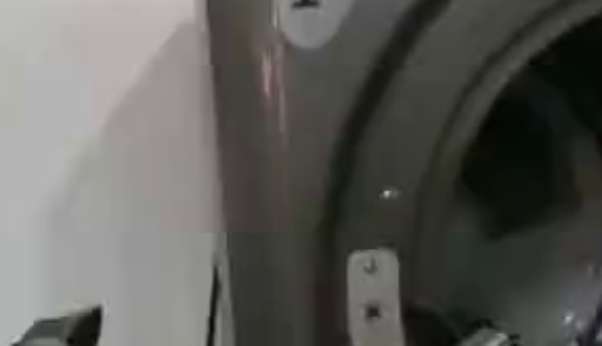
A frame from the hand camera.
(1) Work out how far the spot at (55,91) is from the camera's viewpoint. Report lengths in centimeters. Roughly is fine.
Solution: ~112 centimeters.
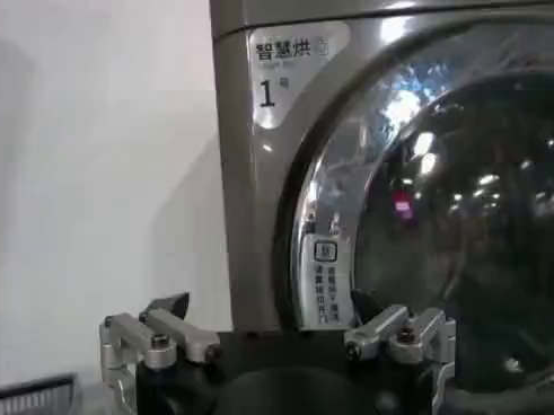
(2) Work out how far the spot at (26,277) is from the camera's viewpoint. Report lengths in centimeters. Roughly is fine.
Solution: ~110 centimeters.
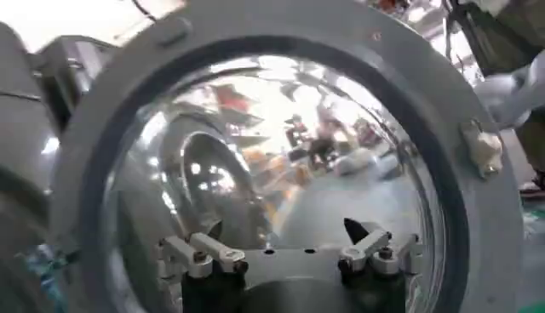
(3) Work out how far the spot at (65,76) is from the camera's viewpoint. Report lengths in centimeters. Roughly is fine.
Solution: ~51 centimeters.
